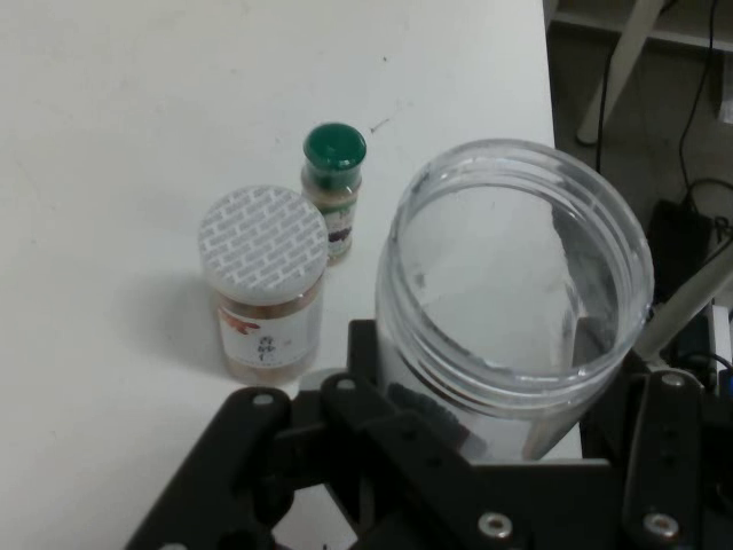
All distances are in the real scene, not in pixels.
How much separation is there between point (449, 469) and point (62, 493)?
0.338 meters

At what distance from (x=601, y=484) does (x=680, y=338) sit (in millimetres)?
1020

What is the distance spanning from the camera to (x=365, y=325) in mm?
181

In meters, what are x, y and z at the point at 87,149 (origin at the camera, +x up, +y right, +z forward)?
(0.091, -0.205, 0.510)

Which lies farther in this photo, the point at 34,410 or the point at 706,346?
the point at 706,346

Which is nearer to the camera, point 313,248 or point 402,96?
point 313,248

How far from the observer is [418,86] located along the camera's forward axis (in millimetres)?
581

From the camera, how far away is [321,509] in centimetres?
38.9

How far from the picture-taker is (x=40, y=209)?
0.478 metres

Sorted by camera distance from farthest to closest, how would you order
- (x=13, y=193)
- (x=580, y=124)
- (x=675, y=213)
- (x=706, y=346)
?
1. (x=580, y=124)
2. (x=675, y=213)
3. (x=706, y=346)
4. (x=13, y=193)

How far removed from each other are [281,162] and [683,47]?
1238 mm

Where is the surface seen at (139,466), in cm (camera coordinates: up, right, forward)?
(-10.8, -12.8, 39.1)

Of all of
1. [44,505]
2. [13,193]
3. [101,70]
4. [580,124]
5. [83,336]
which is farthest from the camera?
[580,124]

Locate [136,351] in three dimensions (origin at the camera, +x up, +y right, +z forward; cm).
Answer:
(-4.8, -14.2, 42.8)

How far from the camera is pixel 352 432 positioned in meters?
0.127

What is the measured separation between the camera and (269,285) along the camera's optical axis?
0.327 m

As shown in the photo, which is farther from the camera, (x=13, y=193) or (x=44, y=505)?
(x=13, y=193)

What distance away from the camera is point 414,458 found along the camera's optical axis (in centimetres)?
10.9

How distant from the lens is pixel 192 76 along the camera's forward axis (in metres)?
0.561

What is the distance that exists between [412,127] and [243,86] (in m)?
0.141

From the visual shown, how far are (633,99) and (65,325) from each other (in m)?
1.221

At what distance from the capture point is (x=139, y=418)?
15.96 inches

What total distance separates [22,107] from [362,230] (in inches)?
10.83
